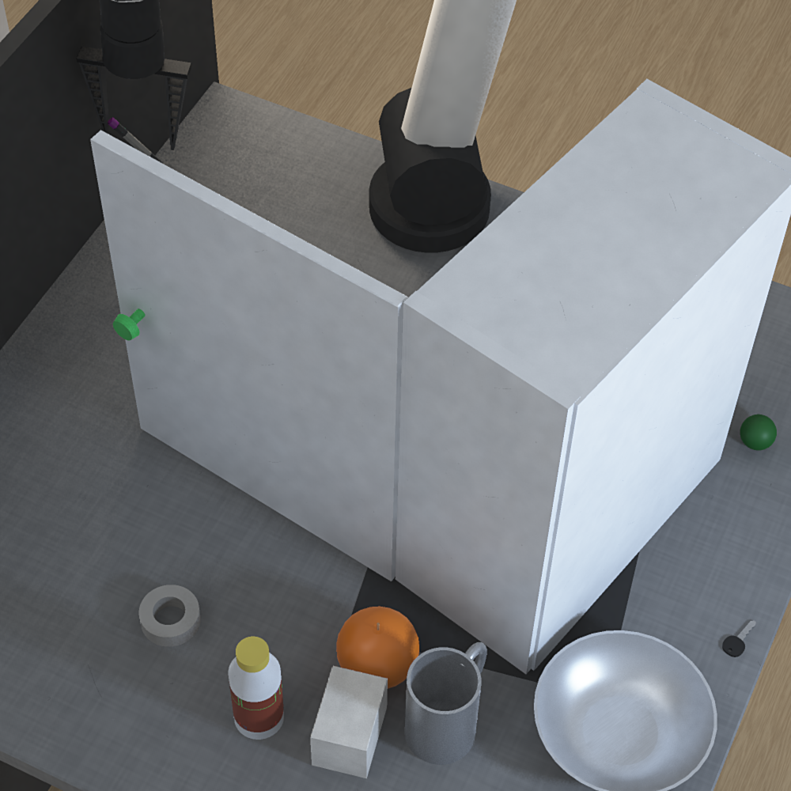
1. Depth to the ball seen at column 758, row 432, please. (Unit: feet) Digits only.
6.0
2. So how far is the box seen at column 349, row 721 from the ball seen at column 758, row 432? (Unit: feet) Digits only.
1.8
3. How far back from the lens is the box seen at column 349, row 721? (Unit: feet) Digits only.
5.3
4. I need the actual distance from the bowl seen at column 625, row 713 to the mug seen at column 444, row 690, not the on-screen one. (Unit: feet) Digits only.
0.6
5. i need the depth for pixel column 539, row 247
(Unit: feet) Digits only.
4.8
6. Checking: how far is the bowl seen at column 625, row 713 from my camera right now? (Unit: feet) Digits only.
5.5
